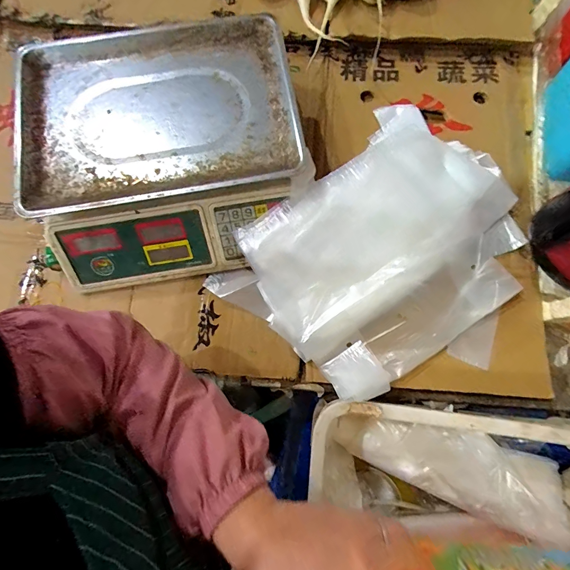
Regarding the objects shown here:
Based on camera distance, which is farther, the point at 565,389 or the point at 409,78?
the point at 409,78

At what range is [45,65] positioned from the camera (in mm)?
436

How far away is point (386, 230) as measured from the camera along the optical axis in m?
0.45

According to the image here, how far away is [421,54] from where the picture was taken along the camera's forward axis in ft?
1.85

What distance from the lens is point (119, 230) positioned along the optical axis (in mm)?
434

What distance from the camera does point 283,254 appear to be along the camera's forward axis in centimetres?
44.2

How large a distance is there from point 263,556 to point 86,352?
0.19 m

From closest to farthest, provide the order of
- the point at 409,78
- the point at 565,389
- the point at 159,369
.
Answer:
1. the point at 159,369
2. the point at 565,389
3. the point at 409,78

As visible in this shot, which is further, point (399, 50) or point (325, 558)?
point (399, 50)

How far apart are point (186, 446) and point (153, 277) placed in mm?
267

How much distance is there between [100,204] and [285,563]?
38.1cm

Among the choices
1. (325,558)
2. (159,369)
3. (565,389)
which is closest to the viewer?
(325,558)

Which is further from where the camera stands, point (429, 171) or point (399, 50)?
point (399, 50)

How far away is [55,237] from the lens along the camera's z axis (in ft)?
1.40

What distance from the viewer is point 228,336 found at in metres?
0.47

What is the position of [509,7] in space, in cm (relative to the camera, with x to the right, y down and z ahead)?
(37.9, -46.7, 58.3)

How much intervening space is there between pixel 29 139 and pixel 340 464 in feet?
1.82

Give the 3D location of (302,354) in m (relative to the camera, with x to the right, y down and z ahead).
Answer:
(0.024, 0.093, 0.459)

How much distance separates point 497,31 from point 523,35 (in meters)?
0.04

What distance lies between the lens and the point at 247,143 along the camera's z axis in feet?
1.38

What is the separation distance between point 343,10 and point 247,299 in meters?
0.50

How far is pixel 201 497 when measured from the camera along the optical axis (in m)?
0.25

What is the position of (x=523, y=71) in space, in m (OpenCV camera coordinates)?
(0.381, -0.342, 0.552)
